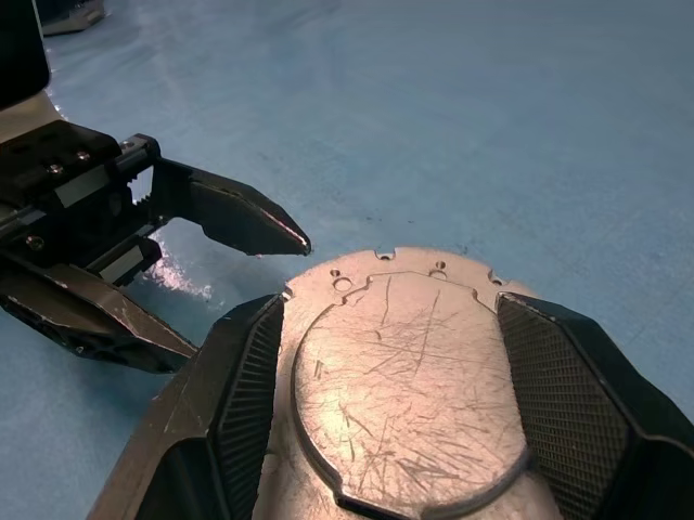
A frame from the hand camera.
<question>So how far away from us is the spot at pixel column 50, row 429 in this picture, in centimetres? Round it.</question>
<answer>16 centimetres</answer>
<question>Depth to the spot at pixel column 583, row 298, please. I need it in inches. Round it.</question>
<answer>6 inches</answer>
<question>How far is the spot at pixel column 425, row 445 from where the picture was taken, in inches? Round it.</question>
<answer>3 inches</answer>
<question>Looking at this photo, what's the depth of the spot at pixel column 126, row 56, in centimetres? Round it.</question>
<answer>46 centimetres</answer>
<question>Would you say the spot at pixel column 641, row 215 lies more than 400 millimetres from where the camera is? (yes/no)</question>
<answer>no</answer>
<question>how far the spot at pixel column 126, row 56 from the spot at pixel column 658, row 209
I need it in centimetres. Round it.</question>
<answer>50 centimetres</answer>
